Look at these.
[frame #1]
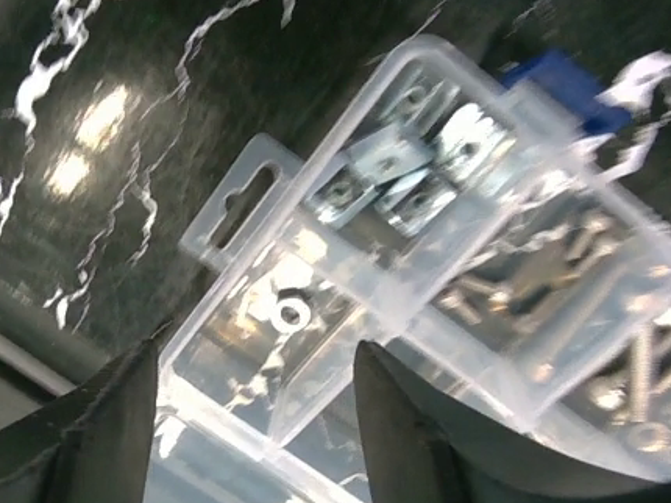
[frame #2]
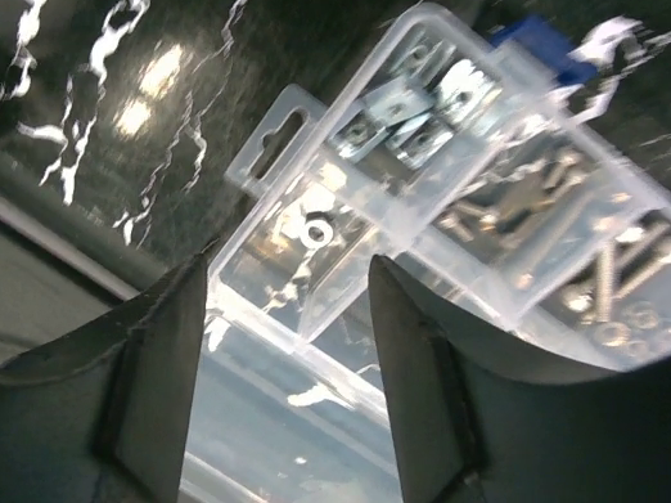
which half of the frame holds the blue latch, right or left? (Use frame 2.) right
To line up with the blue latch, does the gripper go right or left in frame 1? right
